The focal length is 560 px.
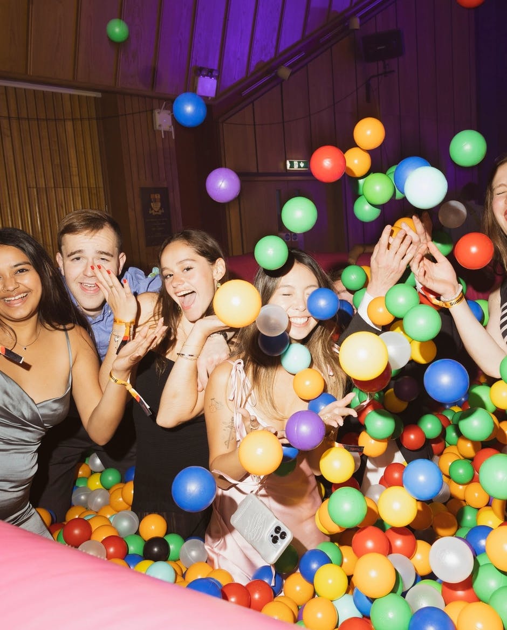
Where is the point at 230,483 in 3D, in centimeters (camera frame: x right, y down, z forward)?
(-6, 47, 157)

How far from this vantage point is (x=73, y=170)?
4.97 metres

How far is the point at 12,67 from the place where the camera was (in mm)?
4301

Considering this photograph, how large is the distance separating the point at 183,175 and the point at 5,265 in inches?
159

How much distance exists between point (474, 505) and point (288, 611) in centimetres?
88

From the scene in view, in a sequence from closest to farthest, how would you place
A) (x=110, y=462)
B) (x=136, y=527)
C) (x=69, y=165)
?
1. (x=136, y=527)
2. (x=110, y=462)
3. (x=69, y=165)

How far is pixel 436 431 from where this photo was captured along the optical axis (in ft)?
6.93

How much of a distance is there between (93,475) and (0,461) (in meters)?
1.06

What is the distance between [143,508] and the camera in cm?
220

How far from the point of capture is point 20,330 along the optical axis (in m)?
1.92

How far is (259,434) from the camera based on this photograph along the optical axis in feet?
4.34

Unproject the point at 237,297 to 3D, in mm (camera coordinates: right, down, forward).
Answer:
(-38, -42, 1354)

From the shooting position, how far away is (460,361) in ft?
8.09

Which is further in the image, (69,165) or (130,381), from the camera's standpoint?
(69,165)

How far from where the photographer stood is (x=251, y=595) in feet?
5.20

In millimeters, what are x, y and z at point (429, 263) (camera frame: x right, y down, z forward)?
(479, -140, 1531)

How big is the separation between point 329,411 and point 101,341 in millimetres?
1252

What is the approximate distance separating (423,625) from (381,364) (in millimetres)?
615

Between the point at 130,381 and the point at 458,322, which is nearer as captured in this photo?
the point at 458,322

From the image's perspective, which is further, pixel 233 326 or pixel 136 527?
pixel 136 527

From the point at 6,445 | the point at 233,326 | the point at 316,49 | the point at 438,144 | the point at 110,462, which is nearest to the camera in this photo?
the point at 233,326

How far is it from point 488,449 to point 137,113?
4435 mm

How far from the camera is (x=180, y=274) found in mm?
1948
